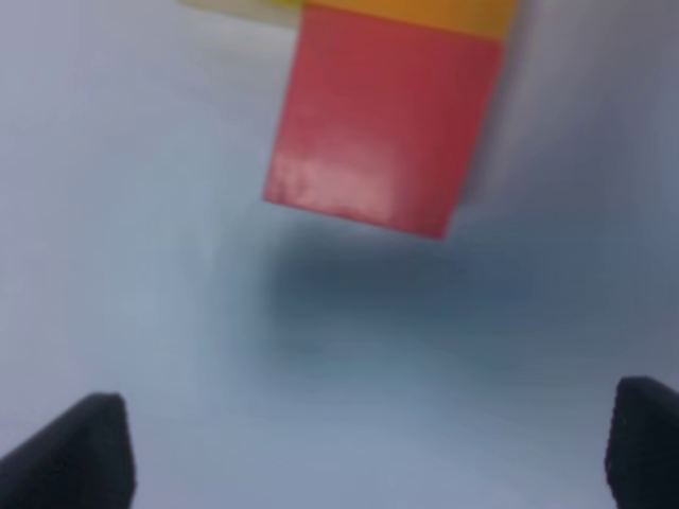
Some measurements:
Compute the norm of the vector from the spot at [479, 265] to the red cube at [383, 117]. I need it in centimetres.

~6 centimetres.

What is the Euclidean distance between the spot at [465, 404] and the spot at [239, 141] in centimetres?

~9 centimetres.

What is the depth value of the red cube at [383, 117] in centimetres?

~13 centimetres.

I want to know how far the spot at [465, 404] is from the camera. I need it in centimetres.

~18 centimetres.

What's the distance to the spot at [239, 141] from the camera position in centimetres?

~17 centimetres.

